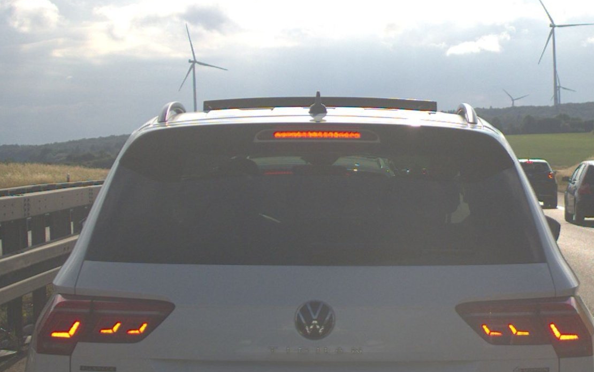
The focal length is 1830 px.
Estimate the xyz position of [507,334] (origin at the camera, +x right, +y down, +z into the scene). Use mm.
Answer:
(586, 411, 5094)

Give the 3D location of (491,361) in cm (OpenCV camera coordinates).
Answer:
(53, 48, 502)

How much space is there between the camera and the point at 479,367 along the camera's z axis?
5043 mm

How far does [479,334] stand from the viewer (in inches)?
200

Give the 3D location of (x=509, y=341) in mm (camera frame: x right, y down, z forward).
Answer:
(595, 432, 5123)

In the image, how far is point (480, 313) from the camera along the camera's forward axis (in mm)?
5065

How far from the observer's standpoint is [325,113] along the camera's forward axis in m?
6.57

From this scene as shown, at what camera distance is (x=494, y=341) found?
16.6ft

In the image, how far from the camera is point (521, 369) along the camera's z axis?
5.03 meters

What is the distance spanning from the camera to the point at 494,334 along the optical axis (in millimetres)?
5117

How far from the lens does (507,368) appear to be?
503cm

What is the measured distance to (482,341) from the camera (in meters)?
5.14
